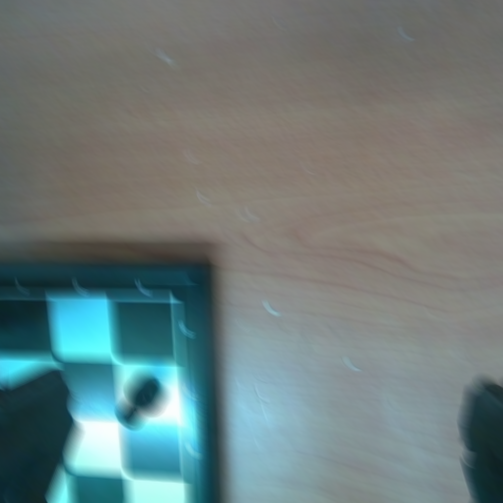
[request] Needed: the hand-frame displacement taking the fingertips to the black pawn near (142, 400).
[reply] left 6.1 cm; down 7.4 cm; forward 7.1 cm
